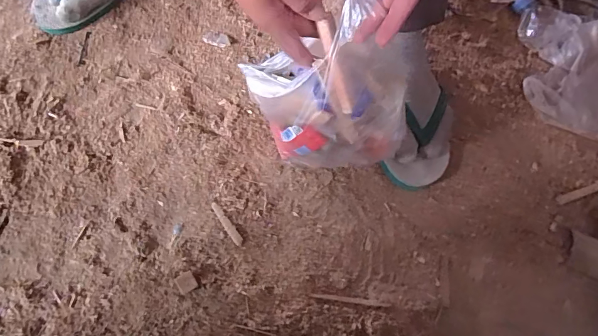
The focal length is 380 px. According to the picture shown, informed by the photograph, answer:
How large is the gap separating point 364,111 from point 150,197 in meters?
0.312

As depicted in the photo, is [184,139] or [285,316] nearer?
[285,316]

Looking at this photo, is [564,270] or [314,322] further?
[564,270]

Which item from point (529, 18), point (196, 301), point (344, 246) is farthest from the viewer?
point (529, 18)

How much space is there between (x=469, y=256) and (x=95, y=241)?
1.675ft

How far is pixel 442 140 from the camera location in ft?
1.939

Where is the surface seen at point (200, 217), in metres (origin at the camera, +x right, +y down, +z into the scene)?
(-0.140, 0.070, 0.527)

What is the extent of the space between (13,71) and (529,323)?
835 mm

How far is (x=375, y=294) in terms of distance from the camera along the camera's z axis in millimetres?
517

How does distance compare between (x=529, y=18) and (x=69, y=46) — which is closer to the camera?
(x=69, y=46)

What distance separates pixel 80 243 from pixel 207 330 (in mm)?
207

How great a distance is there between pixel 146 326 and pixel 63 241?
0.542 feet

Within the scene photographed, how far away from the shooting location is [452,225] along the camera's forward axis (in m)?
0.574

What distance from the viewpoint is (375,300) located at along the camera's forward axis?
513 millimetres

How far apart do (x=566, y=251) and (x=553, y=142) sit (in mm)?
178

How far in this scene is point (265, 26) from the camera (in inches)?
13.60

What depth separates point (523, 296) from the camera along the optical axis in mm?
546

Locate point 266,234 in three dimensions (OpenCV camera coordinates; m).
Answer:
(-0.047, 0.092, 0.529)

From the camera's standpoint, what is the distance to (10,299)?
1.477 ft

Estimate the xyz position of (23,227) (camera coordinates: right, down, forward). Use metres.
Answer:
(-0.373, 0.080, 0.483)

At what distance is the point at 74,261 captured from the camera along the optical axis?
1.584 ft

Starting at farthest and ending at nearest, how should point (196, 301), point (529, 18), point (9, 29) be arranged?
point (529, 18) > point (9, 29) > point (196, 301)

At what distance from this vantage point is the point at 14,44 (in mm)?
589
